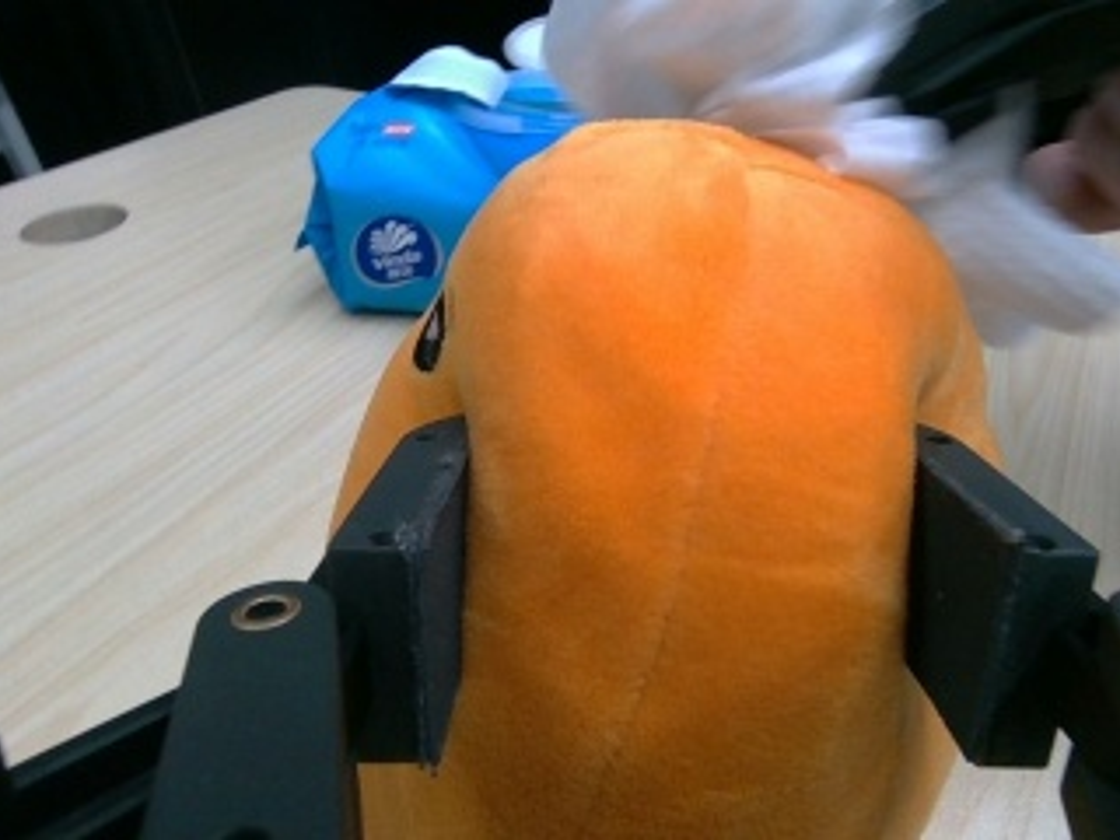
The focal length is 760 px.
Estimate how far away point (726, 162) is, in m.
0.090
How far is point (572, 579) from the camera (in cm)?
7.9
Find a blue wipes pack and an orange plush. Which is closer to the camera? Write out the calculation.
Blue wipes pack: at (418, 152), depth ≈ 28.5 cm
Orange plush: at (712, 337), depth ≈ 8.1 cm
Depths: 8.1 < 28.5
Answer: orange plush
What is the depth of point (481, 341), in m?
0.088
